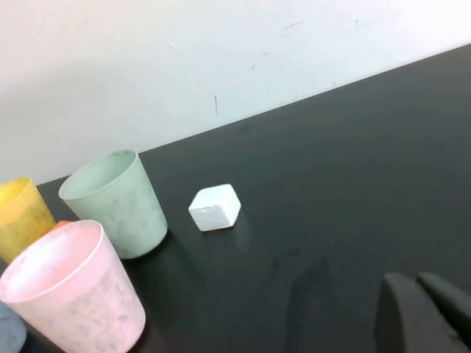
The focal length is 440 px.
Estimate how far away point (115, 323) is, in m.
0.307
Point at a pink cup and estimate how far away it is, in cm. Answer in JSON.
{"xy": [68, 284], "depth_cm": 27.8}
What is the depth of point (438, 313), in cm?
9.0
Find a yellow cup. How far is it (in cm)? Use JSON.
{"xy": [26, 220], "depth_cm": 43.9}
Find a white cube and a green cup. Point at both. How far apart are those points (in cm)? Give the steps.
White cube: at (215, 207), depth ≈ 37.9 cm
Green cup: at (110, 191), depth ≈ 37.9 cm
Difference across the image ≈ 9.0 cm
Depth difference = 37.9 − 37.9 = 0.0 cm
Distance = √(difference across the image² + depth difference²) = √(9.0² + 0.0²) = 9.0 cm
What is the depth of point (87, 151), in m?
0.703
